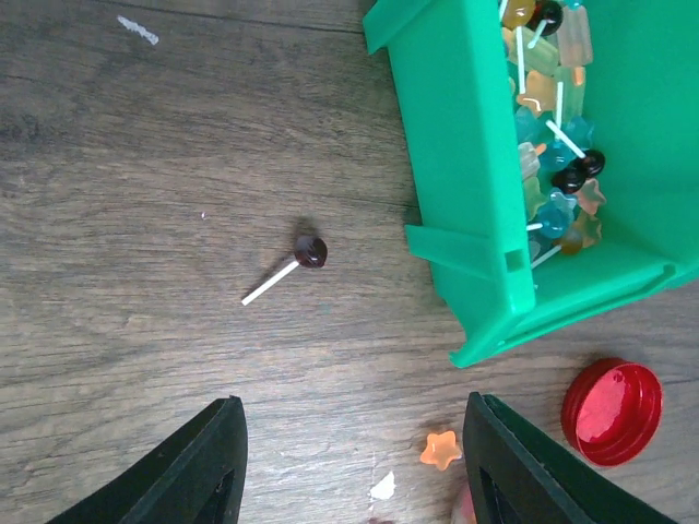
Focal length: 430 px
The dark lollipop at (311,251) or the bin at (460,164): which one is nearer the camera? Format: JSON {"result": "bin"}
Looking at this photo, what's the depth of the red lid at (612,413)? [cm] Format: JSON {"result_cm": 26.3}
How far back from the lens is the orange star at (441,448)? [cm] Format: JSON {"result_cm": 22.4}
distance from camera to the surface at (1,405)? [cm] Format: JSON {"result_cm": 16.6}
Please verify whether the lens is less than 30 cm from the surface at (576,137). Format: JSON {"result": true}
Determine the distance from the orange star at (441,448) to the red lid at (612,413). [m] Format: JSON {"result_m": 0.120}
